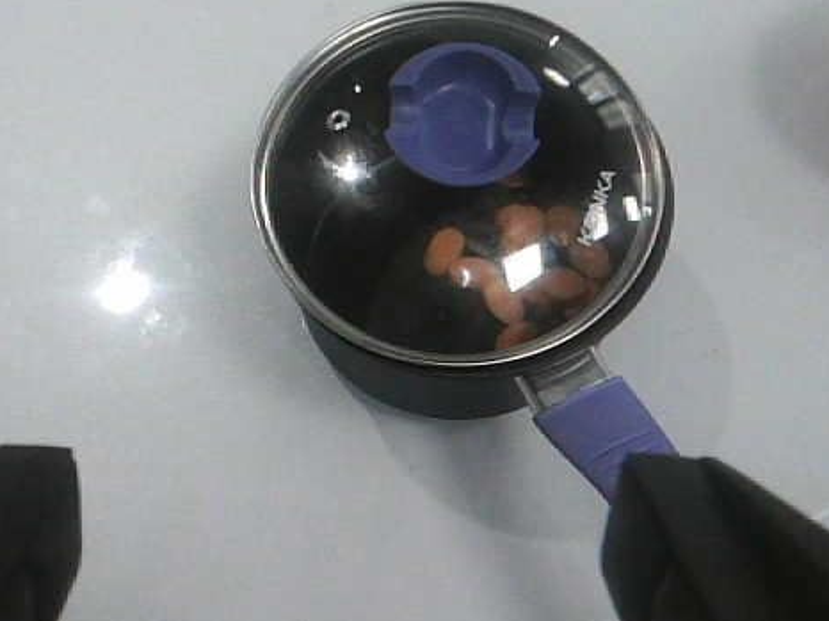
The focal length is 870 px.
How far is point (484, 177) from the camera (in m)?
0.312
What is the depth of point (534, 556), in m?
0.397
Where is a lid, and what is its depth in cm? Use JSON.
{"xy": [450, 125], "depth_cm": 32.5}
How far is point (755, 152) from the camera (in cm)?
47.0
